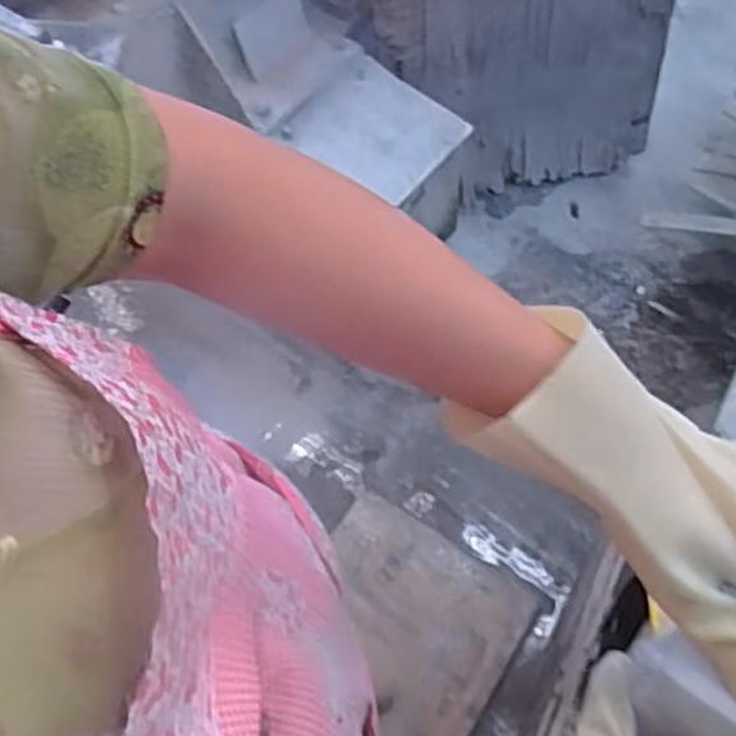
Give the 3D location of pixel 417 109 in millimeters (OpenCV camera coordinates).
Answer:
(80, -417, 1248)

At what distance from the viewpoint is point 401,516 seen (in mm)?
1304

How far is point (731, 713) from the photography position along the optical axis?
322 mm

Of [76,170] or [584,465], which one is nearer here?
[76,170]

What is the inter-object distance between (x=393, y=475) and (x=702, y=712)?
3.325 ft

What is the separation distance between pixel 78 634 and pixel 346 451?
1.191 metres

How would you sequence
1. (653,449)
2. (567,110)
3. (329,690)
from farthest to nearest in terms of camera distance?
(567,110) → (329,690) → (653,449)

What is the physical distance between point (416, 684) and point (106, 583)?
3.345 ft

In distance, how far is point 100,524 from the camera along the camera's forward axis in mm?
182

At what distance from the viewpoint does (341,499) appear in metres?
1.326

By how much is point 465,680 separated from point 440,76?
3.272 ft

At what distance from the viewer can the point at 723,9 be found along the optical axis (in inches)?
76.58

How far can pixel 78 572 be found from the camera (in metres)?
0.180

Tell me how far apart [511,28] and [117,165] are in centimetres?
127.9

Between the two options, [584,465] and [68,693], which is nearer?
[68,693]

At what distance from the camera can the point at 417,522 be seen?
129.4cm

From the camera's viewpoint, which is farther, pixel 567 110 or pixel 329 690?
pixel 567 110

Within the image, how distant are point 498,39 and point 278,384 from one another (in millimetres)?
729

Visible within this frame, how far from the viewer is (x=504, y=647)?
116.5 centimetres

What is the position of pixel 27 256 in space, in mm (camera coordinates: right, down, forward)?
(-99, -33, 231)

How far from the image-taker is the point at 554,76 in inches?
56.03

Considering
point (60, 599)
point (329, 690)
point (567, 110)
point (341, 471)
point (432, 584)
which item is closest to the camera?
point (60, 599)

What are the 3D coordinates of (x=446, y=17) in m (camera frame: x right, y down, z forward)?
(0.136, -0.612, 1.333)
